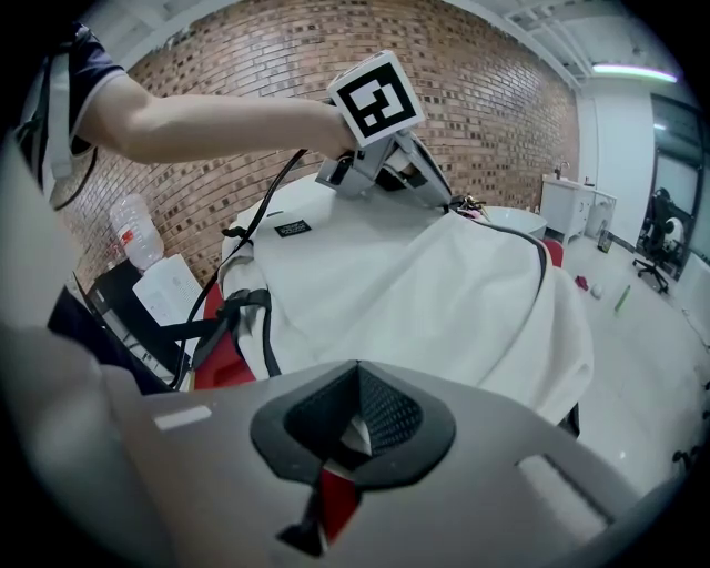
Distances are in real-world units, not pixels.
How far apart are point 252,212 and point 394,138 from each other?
0.269 metres

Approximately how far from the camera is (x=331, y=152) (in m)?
0.156

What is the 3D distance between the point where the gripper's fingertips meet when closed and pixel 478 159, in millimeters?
1669

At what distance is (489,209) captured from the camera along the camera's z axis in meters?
1.216

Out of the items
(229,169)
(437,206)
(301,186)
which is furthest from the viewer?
(229,169)

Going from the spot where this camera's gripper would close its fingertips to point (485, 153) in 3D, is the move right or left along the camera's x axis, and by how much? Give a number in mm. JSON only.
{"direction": "right", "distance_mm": 1050}

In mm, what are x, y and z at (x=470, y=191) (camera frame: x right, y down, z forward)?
(930, -721, 1141)

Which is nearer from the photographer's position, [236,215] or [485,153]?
[236,215]

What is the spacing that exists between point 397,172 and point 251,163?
3.329 feet

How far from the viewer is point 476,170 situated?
1051 millimetres

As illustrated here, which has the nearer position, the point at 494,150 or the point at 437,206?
the point at 437,206

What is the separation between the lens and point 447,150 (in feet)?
3.061

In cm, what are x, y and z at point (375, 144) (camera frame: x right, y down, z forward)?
(1.7, -13.2, 13.9)

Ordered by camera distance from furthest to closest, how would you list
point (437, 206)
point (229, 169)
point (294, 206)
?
point (229, 169) > point (294, 206) > point (437, 206)

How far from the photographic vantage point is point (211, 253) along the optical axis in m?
0.930

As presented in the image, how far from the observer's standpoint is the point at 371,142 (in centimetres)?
12.8

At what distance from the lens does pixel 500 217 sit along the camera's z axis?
1.138m

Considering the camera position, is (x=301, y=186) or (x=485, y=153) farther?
(x=485, y=153)

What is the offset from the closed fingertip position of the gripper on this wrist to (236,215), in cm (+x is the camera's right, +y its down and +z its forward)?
(-74.0, -44.0, 75.9)

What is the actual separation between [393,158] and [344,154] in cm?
5.3

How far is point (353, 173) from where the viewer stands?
17.5 centimetres

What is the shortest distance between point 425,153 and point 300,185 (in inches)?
8.50

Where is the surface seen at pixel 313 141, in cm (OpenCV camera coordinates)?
(-4.6, -14.2, 14.2)

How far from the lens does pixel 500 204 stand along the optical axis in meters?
1.279

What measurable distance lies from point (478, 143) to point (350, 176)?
1541 millimetres

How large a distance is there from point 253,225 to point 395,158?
0.663ft
